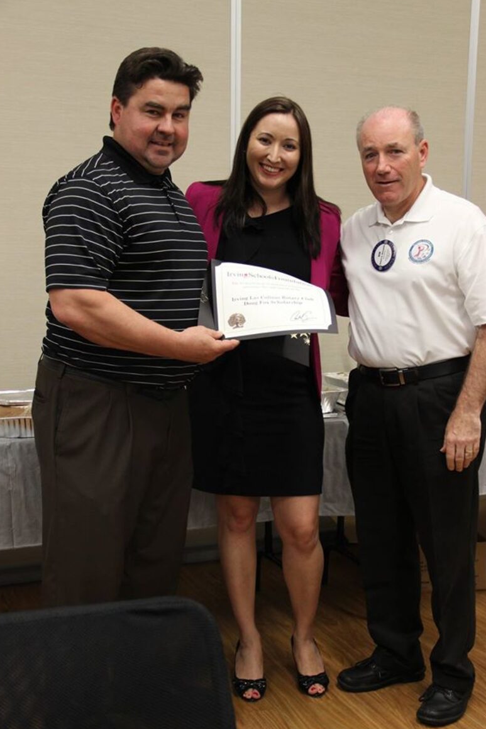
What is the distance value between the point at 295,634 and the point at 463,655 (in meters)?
0.49

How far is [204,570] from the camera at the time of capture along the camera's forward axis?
353 centimetres

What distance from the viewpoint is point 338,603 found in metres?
3.18

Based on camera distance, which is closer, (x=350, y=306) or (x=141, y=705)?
(x=141, y=705)

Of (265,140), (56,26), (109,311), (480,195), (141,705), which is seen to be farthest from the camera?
(480,195)

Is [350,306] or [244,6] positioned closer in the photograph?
[350,306]

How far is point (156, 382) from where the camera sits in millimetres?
1906

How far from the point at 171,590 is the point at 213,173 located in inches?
77.4

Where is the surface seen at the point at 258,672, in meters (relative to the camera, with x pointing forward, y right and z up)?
(2.43, 0.05, -0.92)

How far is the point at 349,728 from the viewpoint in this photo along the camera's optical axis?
2258 millimetres

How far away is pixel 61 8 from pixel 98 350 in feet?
6.23

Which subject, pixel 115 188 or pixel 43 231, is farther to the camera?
pixel 43 231

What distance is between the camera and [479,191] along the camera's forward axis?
3.96 meters

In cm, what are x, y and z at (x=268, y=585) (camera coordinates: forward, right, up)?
(338, 11, -92)

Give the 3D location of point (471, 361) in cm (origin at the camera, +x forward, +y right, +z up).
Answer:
(213, 60, 1)

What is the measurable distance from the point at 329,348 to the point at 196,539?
3.47ft

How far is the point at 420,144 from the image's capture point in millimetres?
2212

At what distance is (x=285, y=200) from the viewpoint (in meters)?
2.29

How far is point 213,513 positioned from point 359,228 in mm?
1033

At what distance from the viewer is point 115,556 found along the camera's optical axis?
1.86m

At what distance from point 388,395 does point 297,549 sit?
0.54 metres

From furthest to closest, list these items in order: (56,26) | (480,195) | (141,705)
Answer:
1. (480,195)
2. (56,26)
3. (141,705)

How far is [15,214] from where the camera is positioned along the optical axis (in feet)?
10.4
